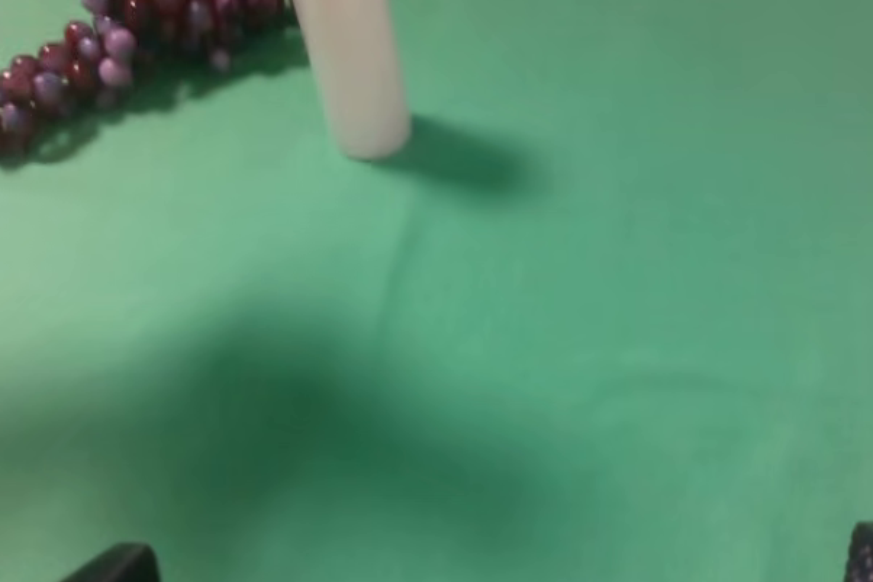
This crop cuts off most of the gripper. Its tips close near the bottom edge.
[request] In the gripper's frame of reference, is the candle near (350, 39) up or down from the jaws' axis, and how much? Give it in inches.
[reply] I'd say 2.0 inches up.
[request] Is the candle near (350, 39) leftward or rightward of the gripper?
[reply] The candle near (350, 39)? left.
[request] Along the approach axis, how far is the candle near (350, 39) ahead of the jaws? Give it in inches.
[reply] 15.0 inches forward.
